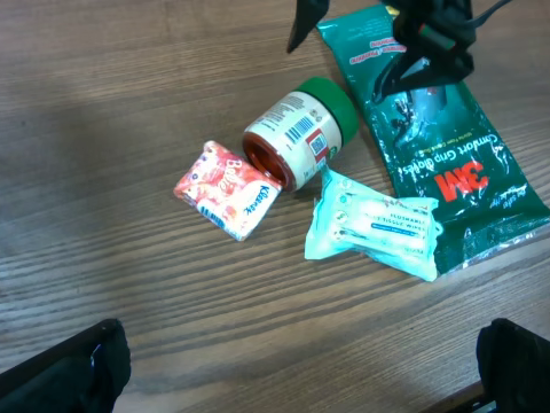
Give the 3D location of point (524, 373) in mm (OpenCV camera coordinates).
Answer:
(54, 37, 76)

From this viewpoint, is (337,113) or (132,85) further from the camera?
(132,85)

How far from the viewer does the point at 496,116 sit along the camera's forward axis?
39.3 cm

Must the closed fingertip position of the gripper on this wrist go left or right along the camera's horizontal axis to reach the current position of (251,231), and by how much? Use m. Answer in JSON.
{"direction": "left", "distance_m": 0.026}

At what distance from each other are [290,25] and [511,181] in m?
0.282

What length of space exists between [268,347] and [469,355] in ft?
0.597

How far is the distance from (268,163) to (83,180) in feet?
0.520

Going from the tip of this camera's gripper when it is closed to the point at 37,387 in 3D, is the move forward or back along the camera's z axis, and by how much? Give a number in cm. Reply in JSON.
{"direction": "back", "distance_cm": 2.6}

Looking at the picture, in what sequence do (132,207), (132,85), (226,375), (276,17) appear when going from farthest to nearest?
(276,17) > (132,85) > (132,207) > (226,375)

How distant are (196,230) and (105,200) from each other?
0.079 m

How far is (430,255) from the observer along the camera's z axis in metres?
0.316

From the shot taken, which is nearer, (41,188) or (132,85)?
(41,188)

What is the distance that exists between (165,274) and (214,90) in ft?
0.588

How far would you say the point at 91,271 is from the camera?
12.21 inches

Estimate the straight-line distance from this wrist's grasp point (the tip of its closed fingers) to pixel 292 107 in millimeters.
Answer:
230

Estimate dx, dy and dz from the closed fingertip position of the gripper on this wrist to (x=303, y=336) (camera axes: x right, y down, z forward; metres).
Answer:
(0.016, 0.075, 0.217)

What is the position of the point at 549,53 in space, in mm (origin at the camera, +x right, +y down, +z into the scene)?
(342, -191, 430)

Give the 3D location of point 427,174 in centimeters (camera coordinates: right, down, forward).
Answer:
(15.1, -3.1, 35.5)

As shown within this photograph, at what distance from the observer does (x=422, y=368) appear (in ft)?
1.026

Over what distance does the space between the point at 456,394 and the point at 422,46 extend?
0.288 metres

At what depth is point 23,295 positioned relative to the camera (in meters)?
0.301

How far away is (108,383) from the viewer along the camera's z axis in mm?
90

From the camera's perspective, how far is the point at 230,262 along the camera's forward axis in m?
0.322

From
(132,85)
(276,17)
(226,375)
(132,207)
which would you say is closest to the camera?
(226,375)

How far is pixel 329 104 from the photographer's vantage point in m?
0.296

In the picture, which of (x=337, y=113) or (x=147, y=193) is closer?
(x=337, y=113)

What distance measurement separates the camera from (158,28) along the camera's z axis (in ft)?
1.246
